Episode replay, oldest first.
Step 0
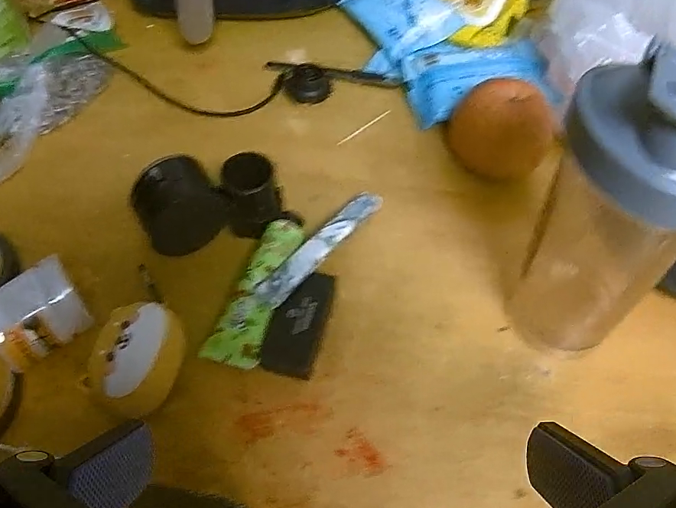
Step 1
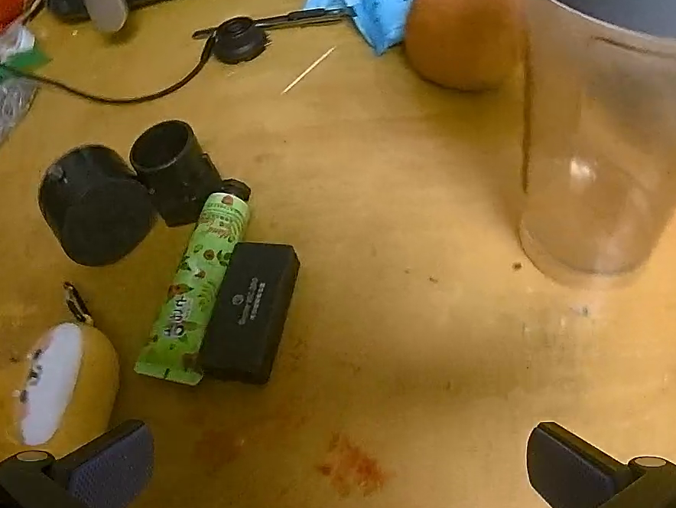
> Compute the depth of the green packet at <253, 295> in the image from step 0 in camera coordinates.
35.0 cm
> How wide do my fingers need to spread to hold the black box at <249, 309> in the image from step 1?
3.5 cm
